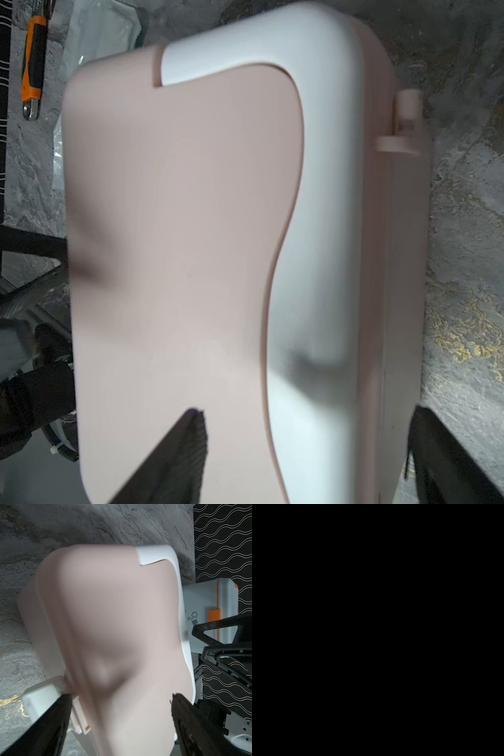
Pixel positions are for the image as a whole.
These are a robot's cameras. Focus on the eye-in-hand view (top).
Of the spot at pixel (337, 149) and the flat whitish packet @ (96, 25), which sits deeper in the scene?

The flat whitish packet @ (96, 25) is further.

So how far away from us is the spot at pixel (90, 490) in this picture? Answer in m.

Looks like 0.204 m.

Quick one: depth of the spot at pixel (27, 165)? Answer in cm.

51.5 cm or so.

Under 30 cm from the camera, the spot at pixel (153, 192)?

yes

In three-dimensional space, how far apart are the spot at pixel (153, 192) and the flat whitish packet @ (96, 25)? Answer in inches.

Approximately 13.9 in.

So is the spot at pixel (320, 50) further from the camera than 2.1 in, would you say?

yes

